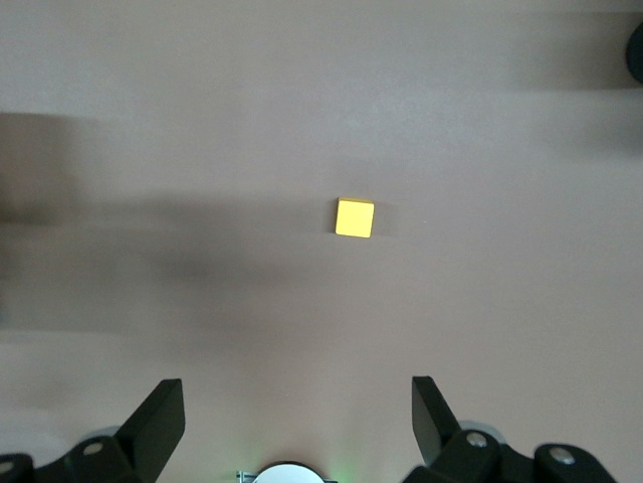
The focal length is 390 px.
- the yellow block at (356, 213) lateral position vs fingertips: right: 6 centimetres
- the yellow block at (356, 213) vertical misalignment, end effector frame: up: 6 centimetres
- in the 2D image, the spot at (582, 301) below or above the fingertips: above
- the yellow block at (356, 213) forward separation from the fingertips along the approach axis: 39 centimetres
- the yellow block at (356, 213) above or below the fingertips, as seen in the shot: above
